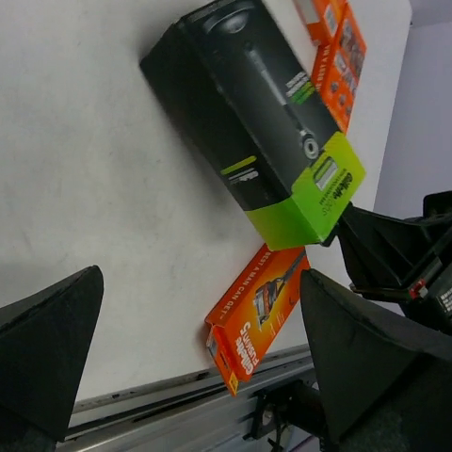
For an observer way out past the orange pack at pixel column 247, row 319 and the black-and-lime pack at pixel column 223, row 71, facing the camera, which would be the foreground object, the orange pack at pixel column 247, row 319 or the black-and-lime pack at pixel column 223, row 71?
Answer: the orange pack
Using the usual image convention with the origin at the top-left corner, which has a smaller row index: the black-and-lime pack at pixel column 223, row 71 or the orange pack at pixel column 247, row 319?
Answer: the black-and-lime pack
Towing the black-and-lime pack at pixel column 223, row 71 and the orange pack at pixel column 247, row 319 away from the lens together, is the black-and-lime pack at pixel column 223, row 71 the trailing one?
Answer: yes
